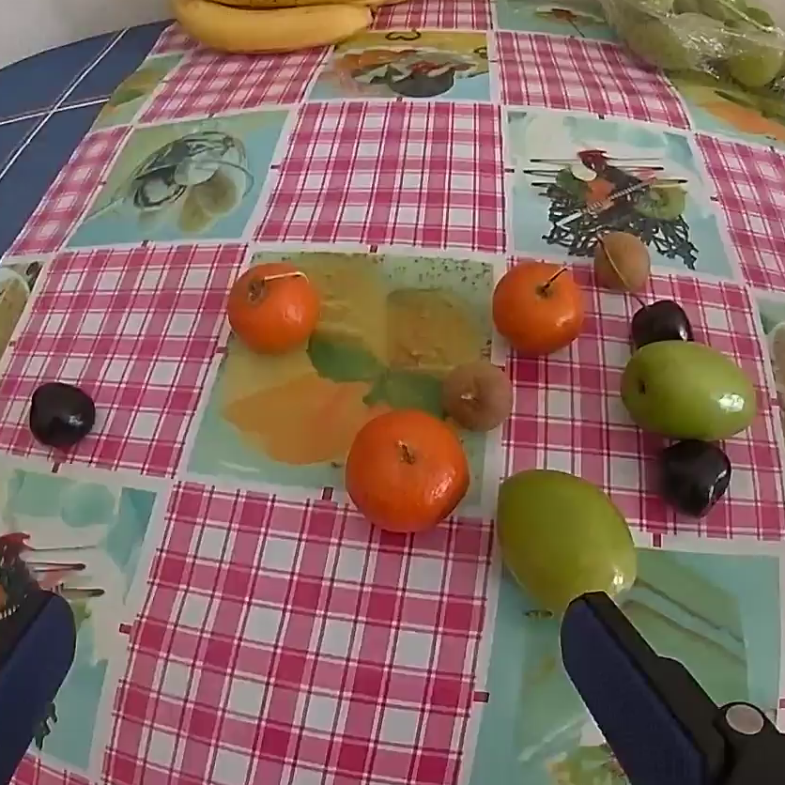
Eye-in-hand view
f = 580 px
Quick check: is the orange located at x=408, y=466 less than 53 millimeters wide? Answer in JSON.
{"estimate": true}

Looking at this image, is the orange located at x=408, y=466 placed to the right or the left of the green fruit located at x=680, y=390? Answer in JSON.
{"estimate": "left"}

